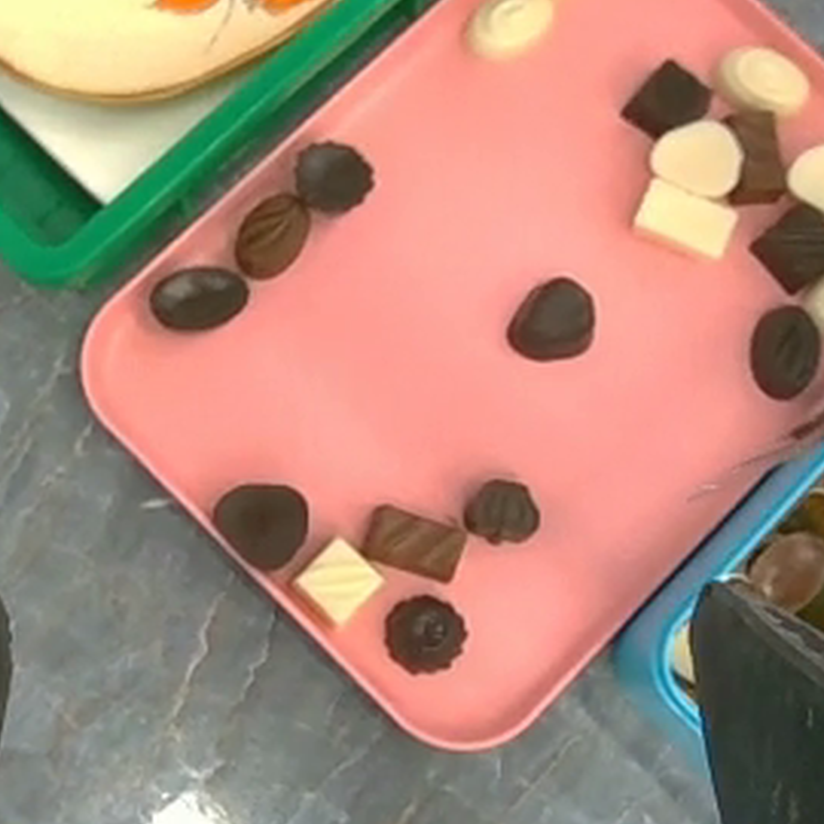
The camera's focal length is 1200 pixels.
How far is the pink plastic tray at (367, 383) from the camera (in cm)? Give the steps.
True size ≈ 27.8 cm
Opposite edges: (312, 519), (795, 35)
Size in the image = sqrt((795 - 312)^2 + (519 - 35)^2) = 684 px
Distance = focal length * true size / size in the image = 1200 * 27.8 / 684 = 48.8 cm
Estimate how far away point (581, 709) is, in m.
0.446
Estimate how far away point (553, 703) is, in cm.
44.6
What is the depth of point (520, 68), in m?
0.482
